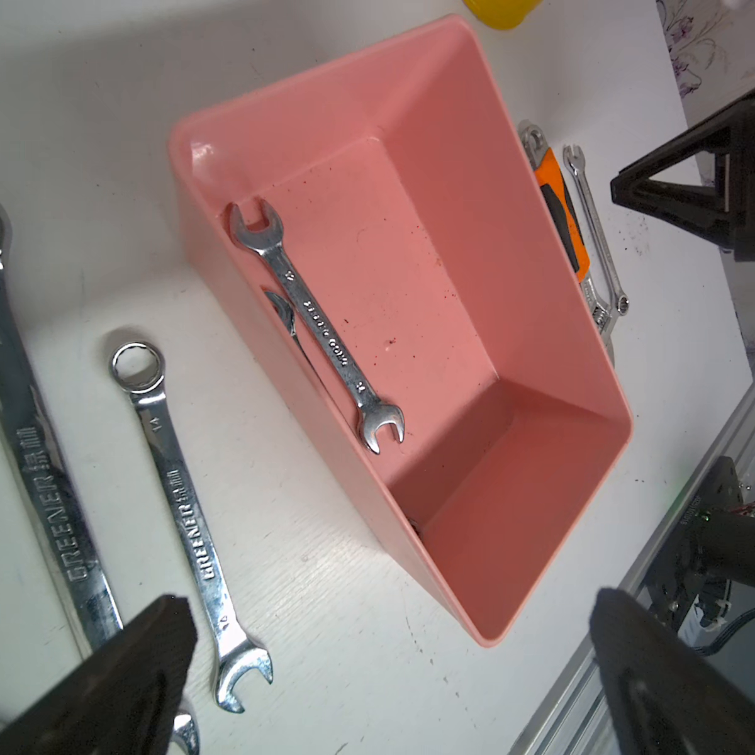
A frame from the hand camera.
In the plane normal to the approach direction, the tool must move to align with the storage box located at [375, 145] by 0.013 metres left and 0.087 metres up.
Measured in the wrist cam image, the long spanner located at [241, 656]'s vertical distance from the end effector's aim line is 0.125 metres down.
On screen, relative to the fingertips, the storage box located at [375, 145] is higher.
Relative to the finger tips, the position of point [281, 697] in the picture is lower.
